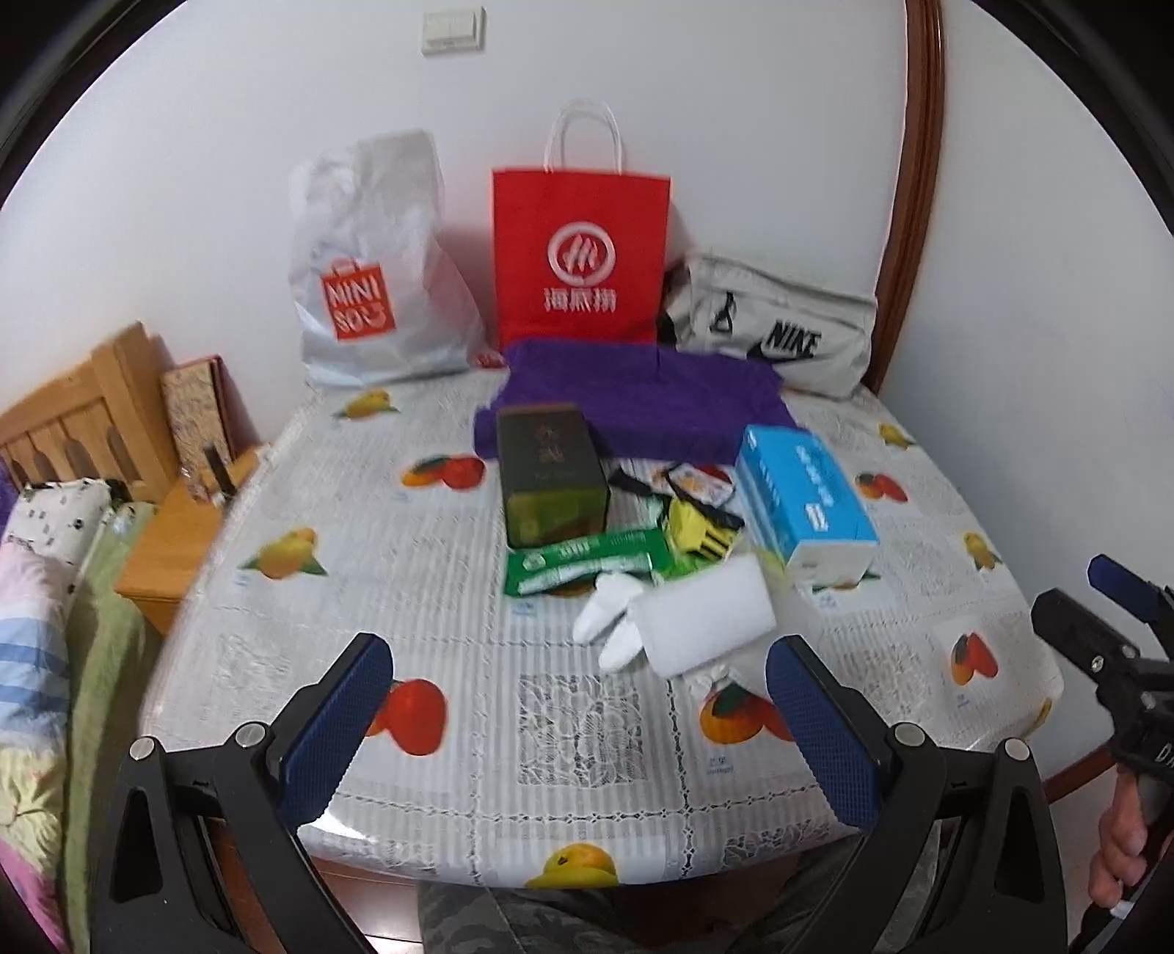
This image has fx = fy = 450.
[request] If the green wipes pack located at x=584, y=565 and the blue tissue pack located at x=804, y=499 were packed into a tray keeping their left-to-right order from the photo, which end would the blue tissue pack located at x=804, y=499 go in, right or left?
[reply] right
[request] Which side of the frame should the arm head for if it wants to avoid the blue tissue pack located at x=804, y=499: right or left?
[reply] left
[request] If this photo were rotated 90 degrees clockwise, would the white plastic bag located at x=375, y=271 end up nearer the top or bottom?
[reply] top
